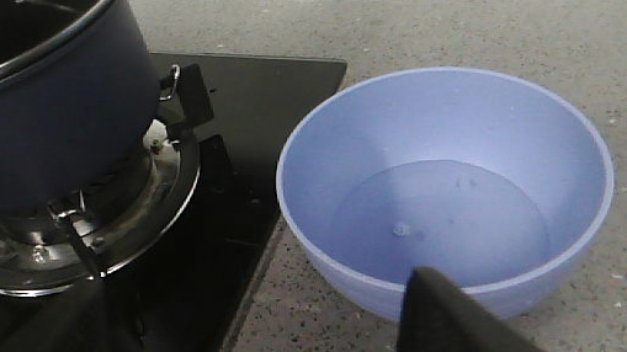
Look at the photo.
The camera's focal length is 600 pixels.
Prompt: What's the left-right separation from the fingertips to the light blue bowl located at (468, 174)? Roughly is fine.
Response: right: 11cm

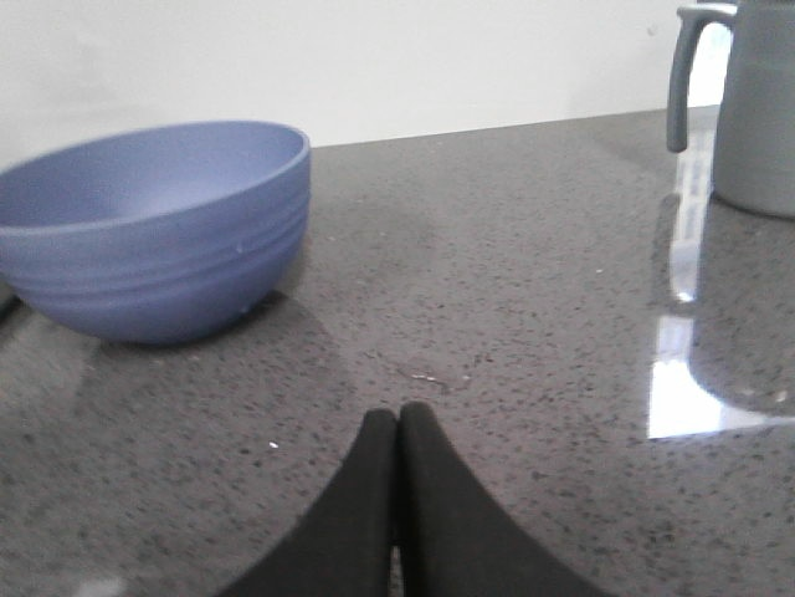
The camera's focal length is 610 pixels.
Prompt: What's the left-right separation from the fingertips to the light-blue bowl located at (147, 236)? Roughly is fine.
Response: left: 9cm

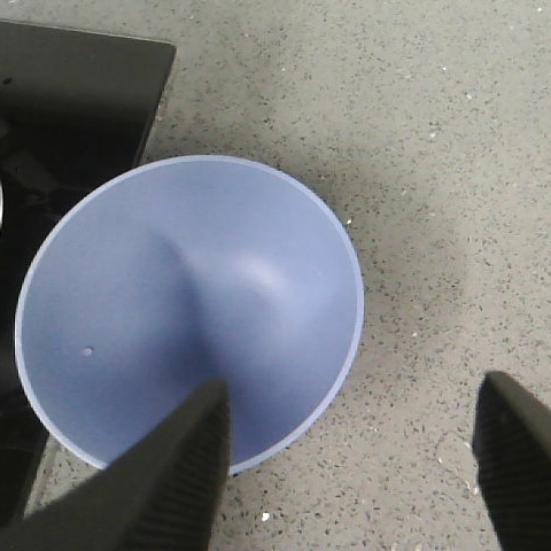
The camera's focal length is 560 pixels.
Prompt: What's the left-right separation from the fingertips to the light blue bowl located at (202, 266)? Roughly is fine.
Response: left: 9cm

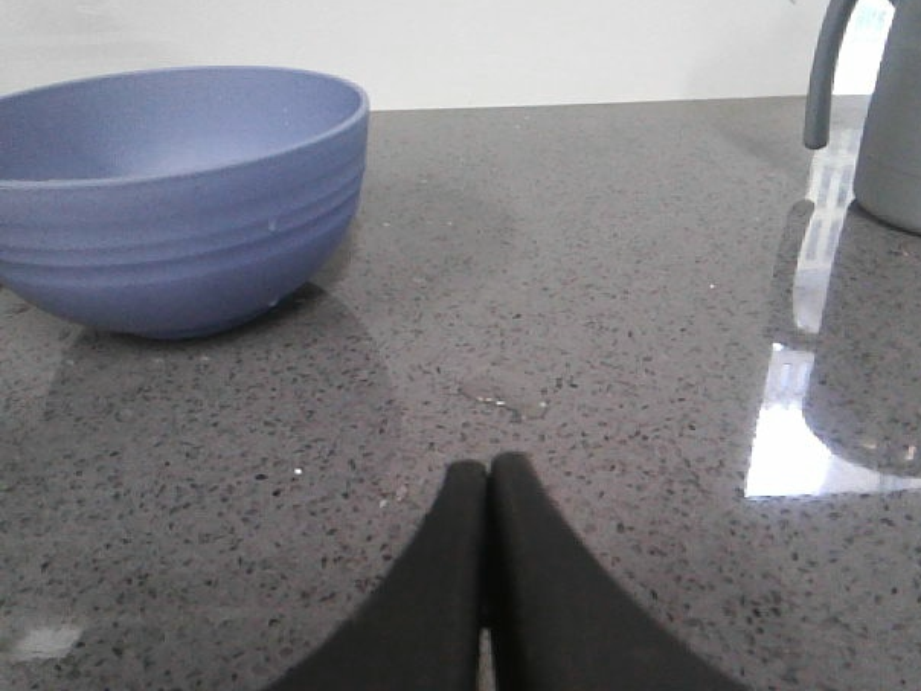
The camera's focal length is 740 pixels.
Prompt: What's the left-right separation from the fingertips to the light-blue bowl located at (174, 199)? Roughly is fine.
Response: left: 9cm

